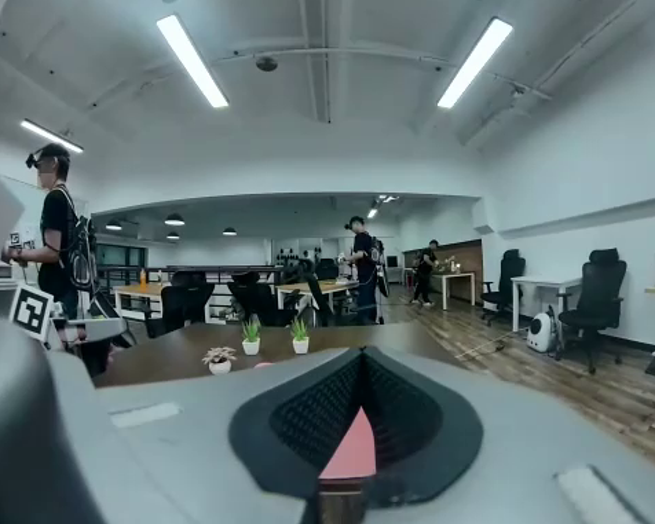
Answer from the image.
Measure the straight-line distance from the point at (304, 140) to the point at (333, 211). [m] Digits only. Answer: 2.02
depth from camera for the point at (534, 168)
[m] Digits only. Answer: 1.71
Does the camera see the point at (522, 286) from a shorter distance than the point at (333, 211)? Write 1 for yes and 0 for no. Answer: 1
Camera-to-point at (410, 145) range? [m] Digits only. Answer: 2.83
What's the depth of the point at (343, 171) in this frame? [m] Digits only. Answer: 2.91
Say the depth of the point at (304, 140). [m] Digits only. Answer: 2.92
Please determine how far apart the point at (522, 286) and the point at (343, 171) are. [m] Digits only. Answer: 3.23
Give me the range from the camera to the point at (213, 233). [m] Digits only. Answer: 4.82
